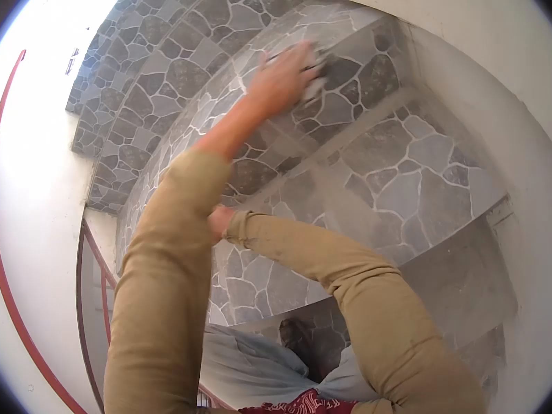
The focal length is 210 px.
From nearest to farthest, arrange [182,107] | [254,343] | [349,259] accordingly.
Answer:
1. [349,259]
2. [254,343]
3. [182,107]

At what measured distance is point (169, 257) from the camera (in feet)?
0.712

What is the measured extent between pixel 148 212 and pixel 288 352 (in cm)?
51.8

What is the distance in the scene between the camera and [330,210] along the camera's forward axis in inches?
18.85

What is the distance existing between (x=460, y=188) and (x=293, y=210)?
40.0 centimetres

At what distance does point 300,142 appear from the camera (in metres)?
0.491

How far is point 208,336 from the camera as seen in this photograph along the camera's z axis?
14.71 inches

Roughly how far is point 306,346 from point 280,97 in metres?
0.699

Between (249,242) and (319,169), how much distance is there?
282 millimetres

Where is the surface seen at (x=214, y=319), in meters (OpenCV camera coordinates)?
(-0.207, 0.374, 0.618)

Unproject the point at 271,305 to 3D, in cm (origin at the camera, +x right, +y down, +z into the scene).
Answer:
(-1.1, 25.0, 50.1)

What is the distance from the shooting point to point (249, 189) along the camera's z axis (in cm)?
60.3

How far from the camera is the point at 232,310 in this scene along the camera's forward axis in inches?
22.95

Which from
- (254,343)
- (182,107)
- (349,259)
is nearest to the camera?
(349,259)

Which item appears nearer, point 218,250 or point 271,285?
point 271,285

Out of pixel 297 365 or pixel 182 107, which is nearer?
pixel 297 365

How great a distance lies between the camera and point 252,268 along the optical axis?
57.0 cm

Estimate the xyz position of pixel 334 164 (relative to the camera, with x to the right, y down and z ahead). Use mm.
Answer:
(141, -104, 498)

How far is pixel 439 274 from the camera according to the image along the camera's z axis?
44.4 centimetres

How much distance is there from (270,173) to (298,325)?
510mm

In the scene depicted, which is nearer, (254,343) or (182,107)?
(254,343)

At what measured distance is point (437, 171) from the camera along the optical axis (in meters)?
0.335

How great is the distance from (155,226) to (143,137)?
0.653 metres
